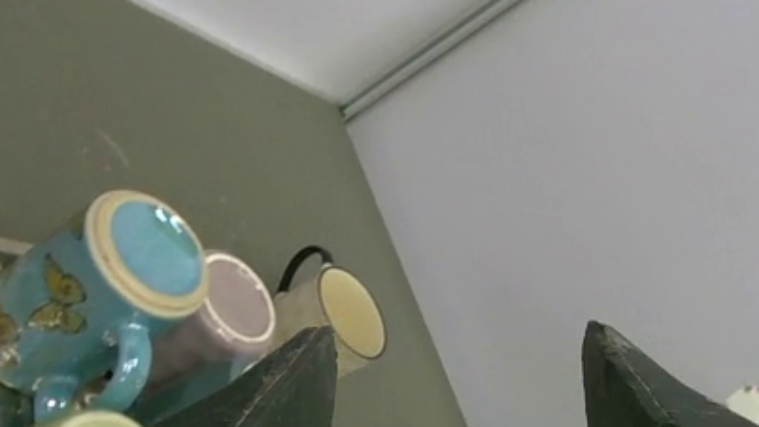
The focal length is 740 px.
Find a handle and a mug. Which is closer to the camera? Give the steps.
Handle: pixel (304, 252), depth ~ 67.7 cm
Mug: pixel (70, 314), depth ~ 39.6 cm
Comparison: 39.6 < 67.7
Closer to the camera: mug
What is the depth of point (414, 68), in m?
1.073
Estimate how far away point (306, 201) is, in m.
0.850
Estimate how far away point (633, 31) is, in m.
0.947
